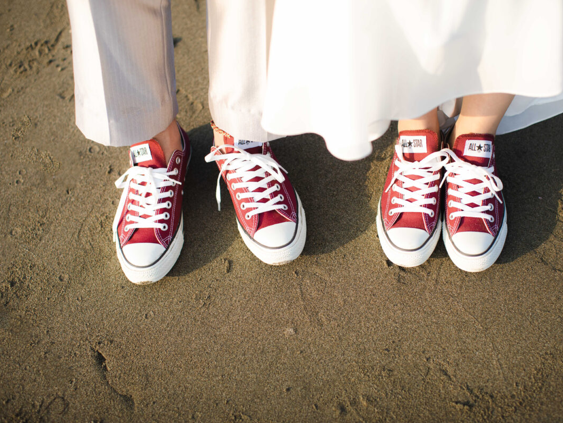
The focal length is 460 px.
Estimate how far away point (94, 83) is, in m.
0.649
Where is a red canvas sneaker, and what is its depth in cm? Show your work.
Position in the image: (151, 211)
Edges: (140, 284), (180, 127)
Size in the image = sqrt((180 - 140)^2 + (284 - 127)^2) = 162 px
Real size ≈ 27.7 cm
Depth = focal length * real size / size in the image = 460 * 27.7 / 162 = 78.7 cm
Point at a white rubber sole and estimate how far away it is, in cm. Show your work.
Position in the image: (279, 251)
Edges: (252, 253), (306, 231)
Size in the image = sqrt((306 - 252)^2 + (253 - 231)^2) = 58 px
Real size ≈ 9.7 cm
Depth = focal length * real size / size in the image = 460 * 9.7 / 58 = 76.9 cm
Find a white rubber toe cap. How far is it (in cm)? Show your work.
Position in the image: (143, 253)
Edges: (122, 254), (164, 250)
Size in the image = sqrt((164 - 122)^2 + (254 - 250)^2) = 42 px
Real size ≈ 6.9 cm
Depth = focal length * real size / size in the image = 460 * 6.9 / 42 = 75.6 cm
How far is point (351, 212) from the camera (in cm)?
83.1
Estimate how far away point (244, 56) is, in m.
0.646
